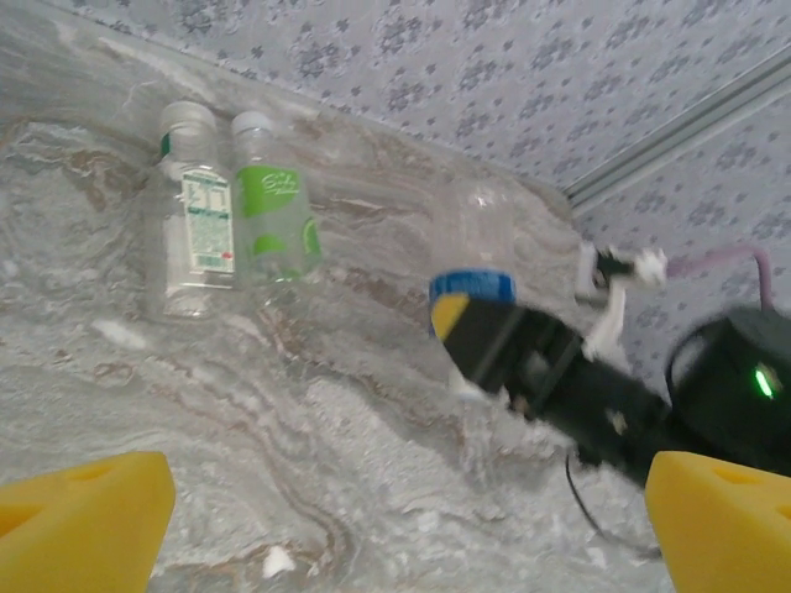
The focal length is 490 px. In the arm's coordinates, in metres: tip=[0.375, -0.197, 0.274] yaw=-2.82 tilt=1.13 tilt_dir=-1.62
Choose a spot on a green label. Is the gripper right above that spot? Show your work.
Green label: at (279, 215)
Going straight down, the gripper lands at: (125, 554)
Error right in the picture ≈ 0.032 m
Error up in the picture ≈ 0.218 m
Picture right, in the arm's axes = (cos(yaw), sin(yaw)) = (cos(-2.82), sin(-2.82)) = (-0.949, -0.316)
Picture up, in the arm's axes = (-sin(yaw), cos(yaw)) = (0.316, -0.949)
Move = error right × picture right + error up × picture up = 0.032 × (-0.949, -0.316) + 0.218 × (0.316, -0.949) = (0.039, -0.217) m
New position = tip + move = (0.375, -0.197) + (0.039, -0.217) = (0.414, -0.414) m
Distance to move = √(0.039² + (-0.217)²) = 0.220 m
Lined up (within 0.02 m)? 0.220 ≥ 0.02, so no
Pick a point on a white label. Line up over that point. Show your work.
White label: at (199, 235)
Going straight down, the gripper lands at: (125, 554)
Error right in the picture ≈ -0.018 m, after correcting for the viewing angle (in raw pixels, the point is right of the landing spot)
Error up in the picture ≈ 0.174 m
Picture right, in the arm's axes = (cos(yaw), sin(yaw)) = (cos(-2.82), sin(-2.82)) = (-0.949, -0.316)
Picture up, in the arm's axes = (-sin(yaw), cos(yaw)) = (0.316, -0.949)
Move = error right × picture right + error up × picture up = -0.018 × (-0.949, -0.316) + 0.174 × (0.316, -0.949) = (0.072, -0.159) m
New position = tip + move = (0.375, -0.197) + (0.072, -0.159) = (0.447, -0.356) m
Distance to move = √(0.072² + (-0.159)²) = 0.175 m
Already lined up (within 0.02 m)? 0.175 ≥ 0.02, so no
